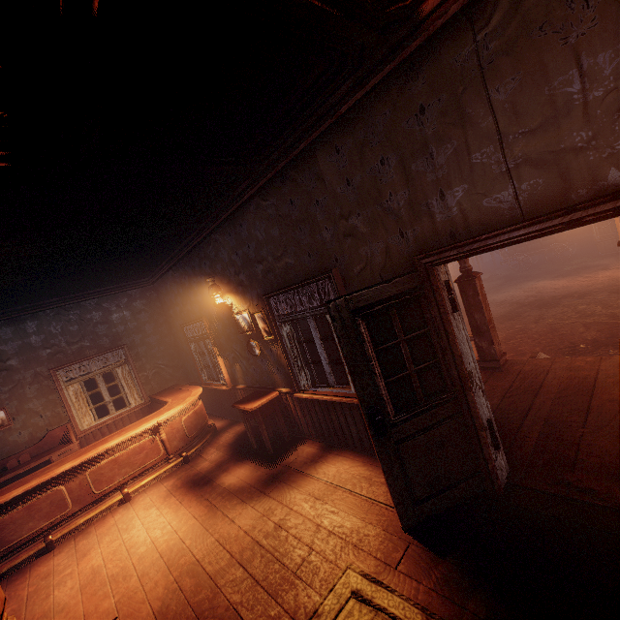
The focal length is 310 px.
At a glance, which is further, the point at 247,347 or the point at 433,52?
the point at 247,347

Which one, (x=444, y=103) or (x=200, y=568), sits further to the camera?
(x=200, y=568)

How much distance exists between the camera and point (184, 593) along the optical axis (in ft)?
9.68

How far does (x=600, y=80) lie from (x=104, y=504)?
7.30 m

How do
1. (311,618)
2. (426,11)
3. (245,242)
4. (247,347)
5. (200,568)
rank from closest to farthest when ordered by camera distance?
(426,11), (311,618), (200,568), (245,242), (247,347)

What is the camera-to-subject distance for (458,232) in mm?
2516

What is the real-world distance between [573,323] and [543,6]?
30.3 feet

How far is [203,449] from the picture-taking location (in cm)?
606

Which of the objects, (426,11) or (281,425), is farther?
(281,425)

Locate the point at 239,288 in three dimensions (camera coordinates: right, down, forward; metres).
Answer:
(-1.19, -0.37, 5.26)

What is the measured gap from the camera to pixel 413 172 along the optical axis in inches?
104

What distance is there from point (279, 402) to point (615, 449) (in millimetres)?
4212

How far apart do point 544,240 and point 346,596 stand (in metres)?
20.2

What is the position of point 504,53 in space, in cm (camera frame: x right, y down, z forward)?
(125, -165, 200)

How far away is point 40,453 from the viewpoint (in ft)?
21.3

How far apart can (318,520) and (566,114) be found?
3970mm

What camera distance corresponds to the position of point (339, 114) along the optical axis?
286 cm

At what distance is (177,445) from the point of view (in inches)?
226

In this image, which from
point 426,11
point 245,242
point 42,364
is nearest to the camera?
point 426,11

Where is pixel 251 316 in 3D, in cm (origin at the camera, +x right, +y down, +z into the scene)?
(-100, 11, 527)

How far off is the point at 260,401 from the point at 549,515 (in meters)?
3.73

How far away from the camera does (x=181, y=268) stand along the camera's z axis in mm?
6781

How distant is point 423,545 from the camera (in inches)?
103
